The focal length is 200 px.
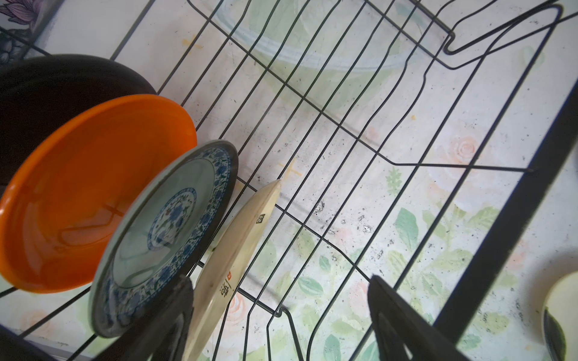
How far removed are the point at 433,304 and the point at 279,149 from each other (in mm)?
286

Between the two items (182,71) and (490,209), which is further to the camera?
(490,209)

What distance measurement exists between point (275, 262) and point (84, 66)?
241mm

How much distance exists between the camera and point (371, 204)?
0.872 ft

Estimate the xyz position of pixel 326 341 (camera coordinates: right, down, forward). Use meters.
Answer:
(0.058, 0.203, 0.263)

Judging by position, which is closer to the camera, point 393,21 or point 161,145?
point 161,145

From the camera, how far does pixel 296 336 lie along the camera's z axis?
25.9cm

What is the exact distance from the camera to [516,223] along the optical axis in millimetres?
112

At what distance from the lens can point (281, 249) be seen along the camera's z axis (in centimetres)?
25.6

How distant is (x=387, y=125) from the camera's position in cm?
26.5

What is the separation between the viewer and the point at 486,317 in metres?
0.28

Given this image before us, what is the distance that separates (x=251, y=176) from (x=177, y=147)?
8.7cm

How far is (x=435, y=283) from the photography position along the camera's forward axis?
27.5cm

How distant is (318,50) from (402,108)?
13.0 centimetres

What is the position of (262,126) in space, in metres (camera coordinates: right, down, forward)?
(-0.024, -0.055, 0.249)

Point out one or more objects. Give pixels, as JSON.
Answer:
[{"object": "cream plate", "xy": [237, 256]}]

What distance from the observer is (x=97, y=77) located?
138mm

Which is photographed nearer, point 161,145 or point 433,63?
point 161,145
